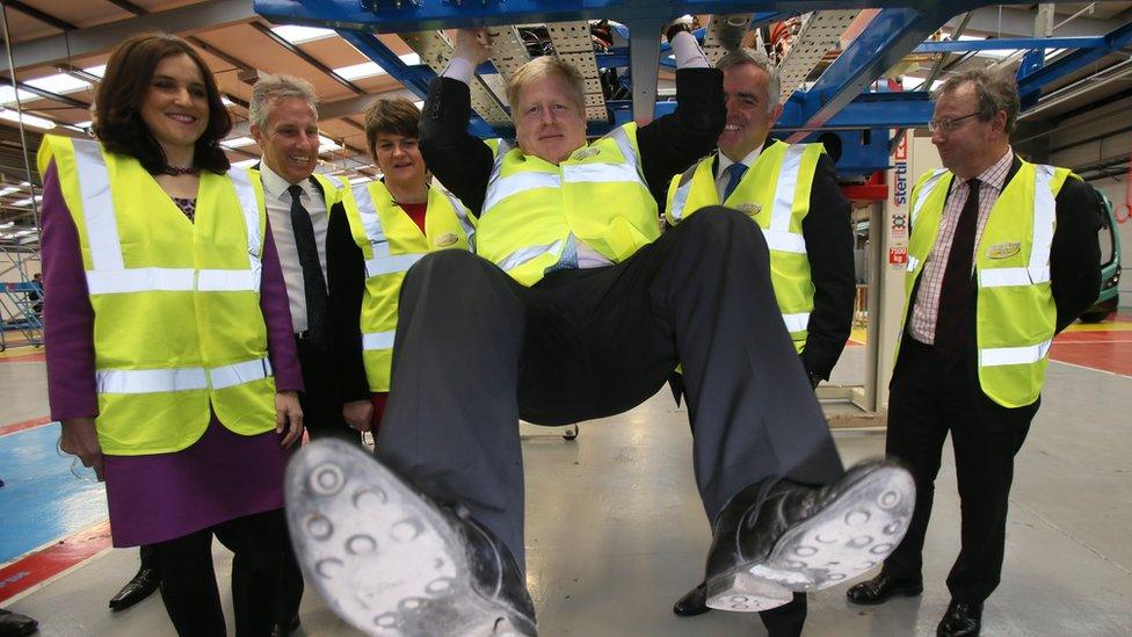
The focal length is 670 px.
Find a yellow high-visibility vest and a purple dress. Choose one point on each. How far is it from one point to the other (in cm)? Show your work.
Yellow high-visibility vest: at (168, 301), depth: about 132.1 cm
Purple dress: at (195, 467), depth: about 135.2 cm
Difference across the image: about 33.3 cm
Depth difference = 135.2 - 132.1 = 3.1 cm
Total distance = sqrt(difference across the image^2 + depth difference^2) = sqrt(33.3^2 + 3.1^2) = 33.4 cm
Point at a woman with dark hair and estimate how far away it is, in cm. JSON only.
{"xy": [173, 331], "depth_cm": 132.6}
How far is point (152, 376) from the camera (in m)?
1.304
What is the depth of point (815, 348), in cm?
156.7
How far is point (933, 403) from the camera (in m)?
1.814
